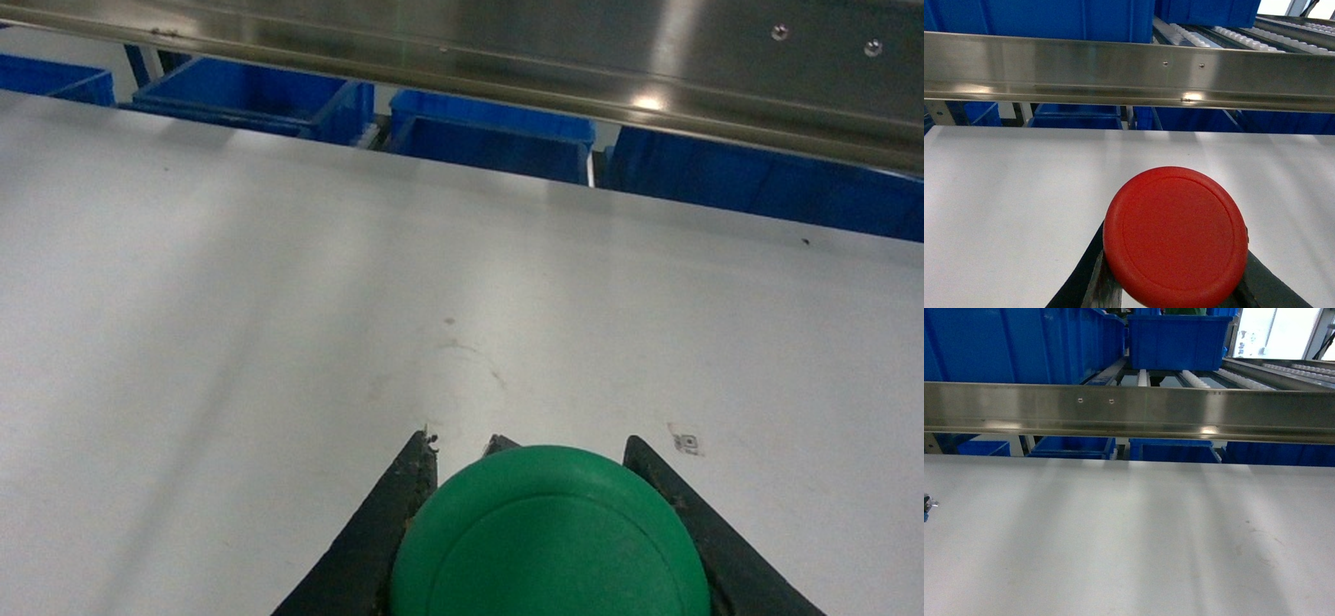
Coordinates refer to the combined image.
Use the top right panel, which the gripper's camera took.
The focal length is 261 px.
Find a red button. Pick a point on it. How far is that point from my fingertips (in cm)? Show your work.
Where the fingertips would meet: pixel (1157, 218), depth ≈ 10.0 cm
Red button: pixel (1175, 235), depth ≈ 6.6 cm
Ahead = object depth - fingertip depth = 6.6 - 10.0 = -3.4 cm
Right of the fingertips ≈ 0.2 cm
Down from the fingertips ≈ -0.4 cm
Total distance = √(ahead² + right² + down²) = √((-3.4)² + 0.2² + (-0.4)²) = 3.4 cm
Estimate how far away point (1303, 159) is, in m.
0.495
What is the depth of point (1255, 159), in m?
0.483
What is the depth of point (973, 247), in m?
0.323
